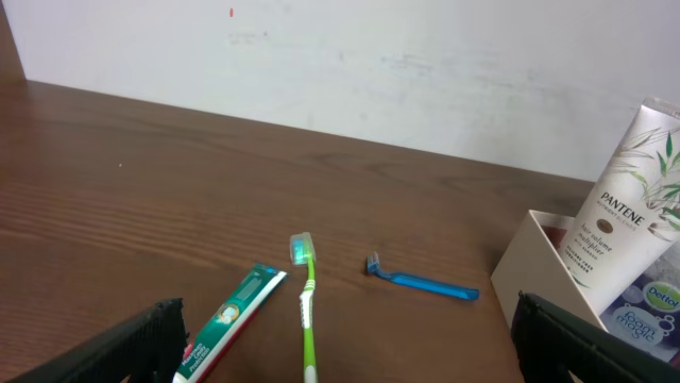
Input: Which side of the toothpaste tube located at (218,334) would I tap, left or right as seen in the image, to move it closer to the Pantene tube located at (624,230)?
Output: left
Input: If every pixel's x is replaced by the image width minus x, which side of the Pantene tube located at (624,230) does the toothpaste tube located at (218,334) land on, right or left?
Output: right
